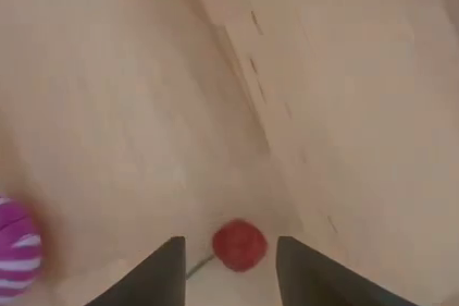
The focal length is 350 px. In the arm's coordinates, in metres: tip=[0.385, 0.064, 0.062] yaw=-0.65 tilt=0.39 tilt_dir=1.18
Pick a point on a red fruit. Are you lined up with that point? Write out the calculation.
Red fruit: pixel (240, 245)
Spot straight below the gripper: (237, 228)
Gap right in the image ≈ 0.002 m
Gap up in the image ≈ -0.007 m
Image right, in the arm's axes = (cos(yaw), sin(yaw)) = (cos(-0.65), sin(-0.65)) = (0.796, -0.605)
Image up, in the arm's axes = (-sin(yaw), cos(yaw)) = (0.605, 0.796)
Move = gap right × image right + gap up × image up = 0.002 × (0.796, -0.605) + (-0.007) × (0.605, 0.796) = (-0.003, -0.007) m
Goal = tip + move = (0.385, 0.064) + (-0.003, -0.007) = (0.382, 0.057) m
Distance to move = √((-0.003)² + (-0.007)²) = 0.008 m
Lined up (within 0.02 m)? 0.008 < 0.02, so yes
